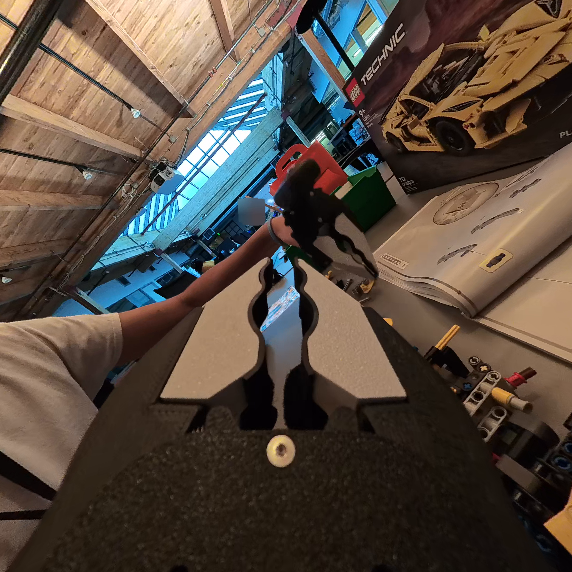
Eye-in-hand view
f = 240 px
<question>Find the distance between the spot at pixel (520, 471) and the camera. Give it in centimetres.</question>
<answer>I'd say 11.1 cm.</answer>
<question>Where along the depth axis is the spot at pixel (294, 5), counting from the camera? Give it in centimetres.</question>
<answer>The spot at pixel (294, 5) sits about 403.3 cm away.</answer>
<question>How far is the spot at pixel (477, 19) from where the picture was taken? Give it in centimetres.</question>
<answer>Estimated at 26.1 cm.</answer>
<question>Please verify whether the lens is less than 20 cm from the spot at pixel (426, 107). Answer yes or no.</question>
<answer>no</answer>
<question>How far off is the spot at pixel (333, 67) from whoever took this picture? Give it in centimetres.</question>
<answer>Roughly 439.4 cm.</answer>
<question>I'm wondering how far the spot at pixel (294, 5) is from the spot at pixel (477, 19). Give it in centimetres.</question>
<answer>Looks like 581.9 cm.</answer>
